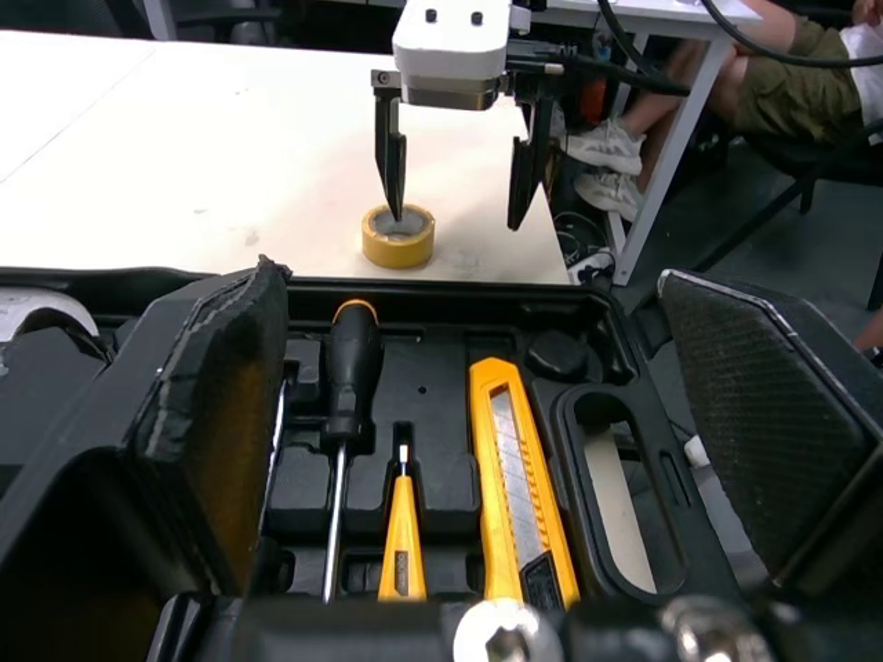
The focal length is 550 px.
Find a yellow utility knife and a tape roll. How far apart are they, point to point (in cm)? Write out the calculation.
Yellow utility knife: at (529, 566), depth ≈ 18.7 cm
Tape roll: at (393, 244), depth ≈ 33.7 cm
Offset in the image plane ≈ 14.7 cm
Depth offset = 33.7 - 18.7 = 15.0 cm
Straight-line distance = √(offset in the image plane² + depth offset²) = √(14.7² + 15.0²) = 21.0 cm
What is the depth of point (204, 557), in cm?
6.4
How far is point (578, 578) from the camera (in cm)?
18.8
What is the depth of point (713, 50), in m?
1.089
